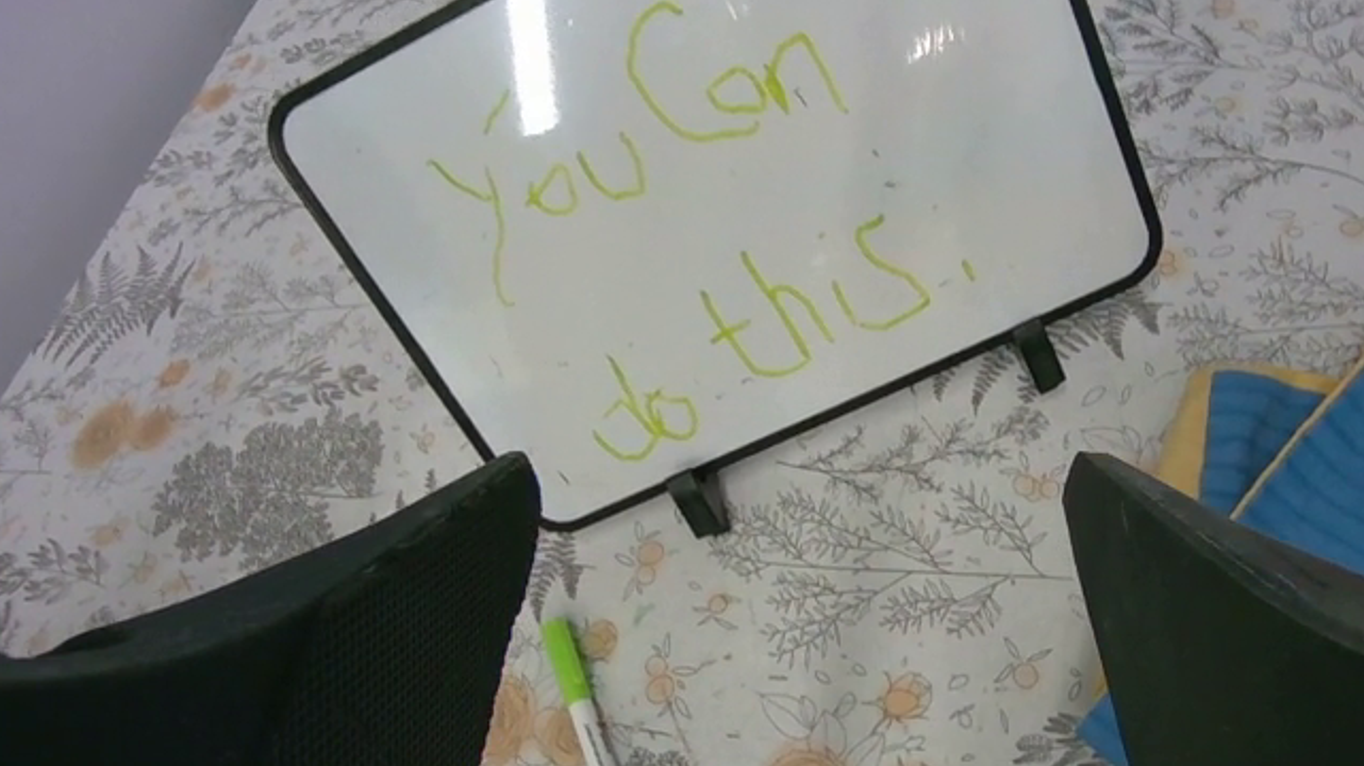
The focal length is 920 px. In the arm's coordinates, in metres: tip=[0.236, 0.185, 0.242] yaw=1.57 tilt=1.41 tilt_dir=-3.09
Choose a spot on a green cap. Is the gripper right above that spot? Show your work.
Green cap: at (560, 645)
Going straight down, the gripper lands at: (992, 717)
Offset right in the picture ~ -0.182 m
Offset up in the picture ~ 0.036 m
Picture right, in the arm's axes = (cos(yaw), sin(yaw)) = (cos(1.57), sin(1.57)) = (0.001, 1.000)
Picture up, in the arm's axes = (-sin(yaw), cos(yaw)) = (-1.000, 0.001)
Move = offset right * picture right + offset up * picture up = -0.182 * (0.001, 1.000) + 0.036 * (-1.000, 0.001) = (-0.036, -0.182) m
Target = tip + move = (0.236, 0.185) + (-0.036, -0.182) = (0.200, 0.003) m
Length of the move = sqrt((-0.036)**2 + (-0.182)**2) = 0.186 m
Lined up (within 0.02 m)? 0.186 >= 0.02, so no
